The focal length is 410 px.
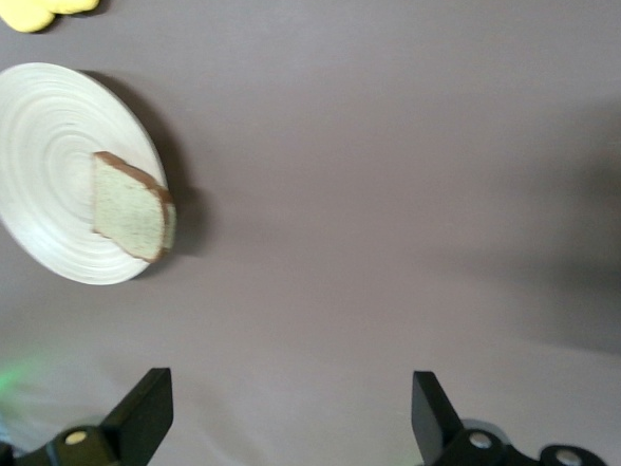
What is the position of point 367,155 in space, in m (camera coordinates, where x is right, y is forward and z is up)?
(0.064, 0.457, 0.086)

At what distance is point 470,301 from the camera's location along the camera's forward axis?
1.583 ft

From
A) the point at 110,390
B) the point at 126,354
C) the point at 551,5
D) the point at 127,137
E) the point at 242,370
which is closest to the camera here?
the point at 551,5

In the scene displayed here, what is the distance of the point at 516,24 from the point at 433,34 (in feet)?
0.25

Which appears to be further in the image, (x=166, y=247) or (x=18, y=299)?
(x=18, y=299)

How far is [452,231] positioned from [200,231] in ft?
1.07

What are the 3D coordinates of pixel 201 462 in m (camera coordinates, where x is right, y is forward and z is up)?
(-0.196, 0.734, -0.411)

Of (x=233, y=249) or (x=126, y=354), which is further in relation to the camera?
(x=126, y=354)

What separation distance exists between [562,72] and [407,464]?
0.55 metres

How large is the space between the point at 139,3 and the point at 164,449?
721 millimetres

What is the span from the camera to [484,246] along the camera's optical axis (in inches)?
17.91

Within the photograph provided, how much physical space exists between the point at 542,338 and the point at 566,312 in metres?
0.04

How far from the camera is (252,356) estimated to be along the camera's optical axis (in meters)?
0.61

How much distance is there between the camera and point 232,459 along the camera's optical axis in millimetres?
705

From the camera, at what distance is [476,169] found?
0.43 meters

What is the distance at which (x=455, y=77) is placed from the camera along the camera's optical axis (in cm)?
40.4

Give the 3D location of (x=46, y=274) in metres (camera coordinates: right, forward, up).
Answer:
(-0.431, 0.677, -0.068)

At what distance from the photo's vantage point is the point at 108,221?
0.54 meters

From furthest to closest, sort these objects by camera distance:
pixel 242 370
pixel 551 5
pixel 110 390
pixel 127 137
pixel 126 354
pixel 110 390, pixel 126 354, pixel 242 370, pixel 127 137, pixel 551 5

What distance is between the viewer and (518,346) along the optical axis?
1.589 feet

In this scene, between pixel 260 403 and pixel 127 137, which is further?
pixel 260 403

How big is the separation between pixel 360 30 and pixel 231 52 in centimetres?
14.7

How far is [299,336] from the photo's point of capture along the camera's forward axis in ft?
1.88
